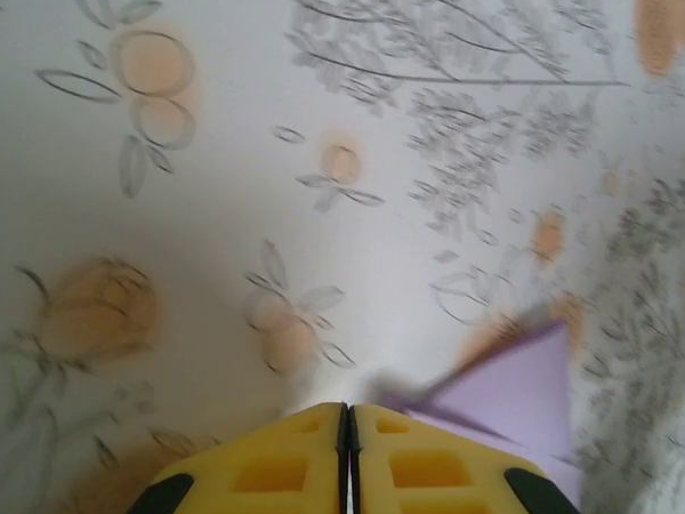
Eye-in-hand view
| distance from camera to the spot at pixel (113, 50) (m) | 0.074 |
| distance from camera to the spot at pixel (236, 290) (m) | 0.090 |
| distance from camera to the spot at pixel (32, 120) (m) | 0.069 |
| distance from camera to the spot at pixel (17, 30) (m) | 0.067 |
